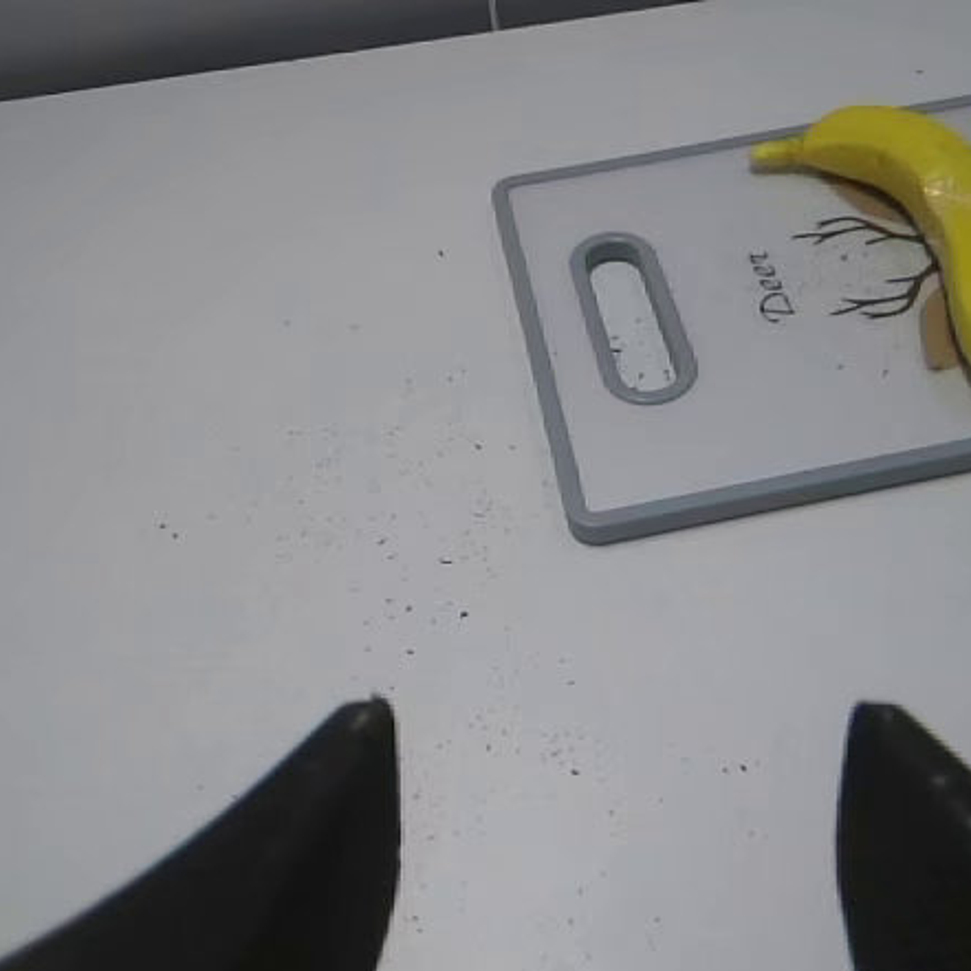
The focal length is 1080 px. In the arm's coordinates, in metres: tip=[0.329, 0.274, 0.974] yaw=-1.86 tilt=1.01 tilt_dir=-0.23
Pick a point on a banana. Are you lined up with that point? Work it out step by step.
Banana: at (888, 148)
Where the gripper would land if lowered vertically: below the picture
Gap right in the picture ~ 0.110 m
Gap up in the picture ~ 0.364 m
Picture right, in the arm's axes = (cos(yaw), sin(yaw)) = (cos(-1.86), sin(-1.86)) = (-0.285, -0.958)
Picture up, in the arm's axes = (-sin(yaw), cos(yaw)) = (0.958, -0.285)
Move = gap right * picture right + gap up * picture up = 0.110 * (-0.285, -0.958) + 0.364 * (0.958, -0.285) = (0.317, -0.209) m
Goal = tip + move = (0.329, 0.274) + (0.317, -0.209) = (0.646, 0.065) m
Distance to move = sqrt(0.317**2 + (-0.209)**2) = 0.380 m
Lined up (within 0.02 m)? 0.380 >= 0.02, so no
